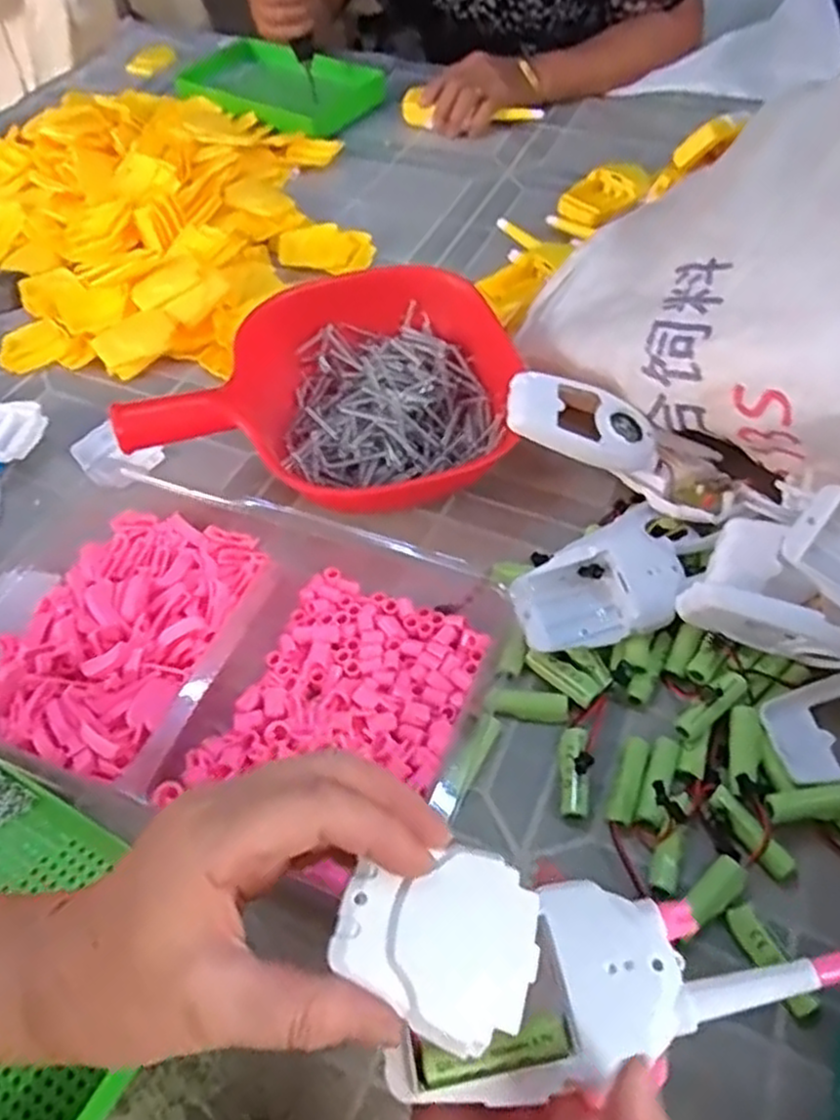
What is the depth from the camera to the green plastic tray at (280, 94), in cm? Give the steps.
Edges: (187, 67), (375, 109)
Physical size parallel to the image plane ≈ 25.2 cm
Size in pixels = √((375 - 187)² + (109 - 67)²) = 193 px
Focal length ≈ 730 px
Depth = focal length · physical size / size in pixels = 730 · 25.2 / 193 = 95.3 cm
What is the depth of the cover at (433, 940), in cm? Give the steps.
Edges: (326, 954), (539, 954)
Physical size parallel to the image plane ≈ 7.2 cm
Size in pixels = 539 - 326 = 213 px
Depth = focal length · physical size / size in pixels = 730 · 7.2 / 213 = 24.7 cm
